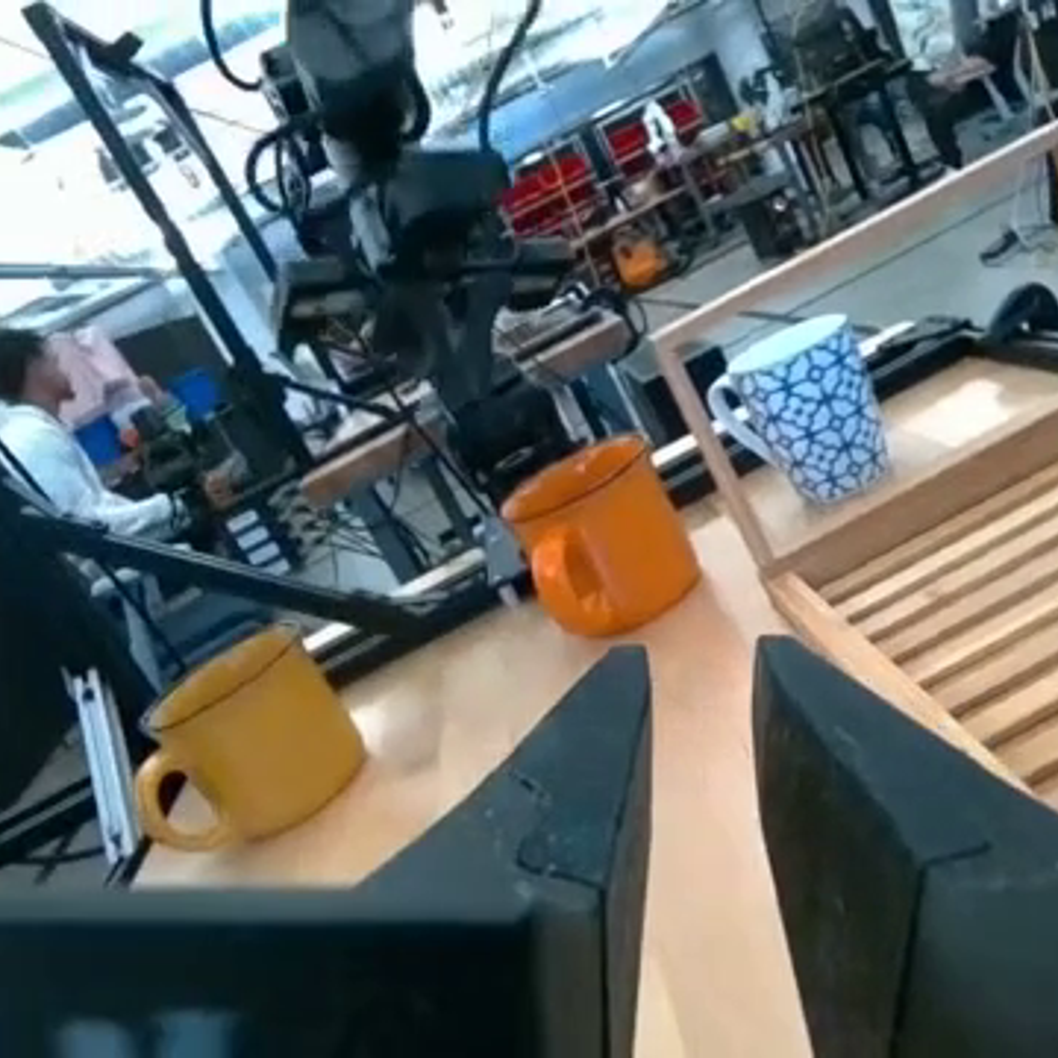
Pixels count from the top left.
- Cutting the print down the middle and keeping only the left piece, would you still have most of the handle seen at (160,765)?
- yes
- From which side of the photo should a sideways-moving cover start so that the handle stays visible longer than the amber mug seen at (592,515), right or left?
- right
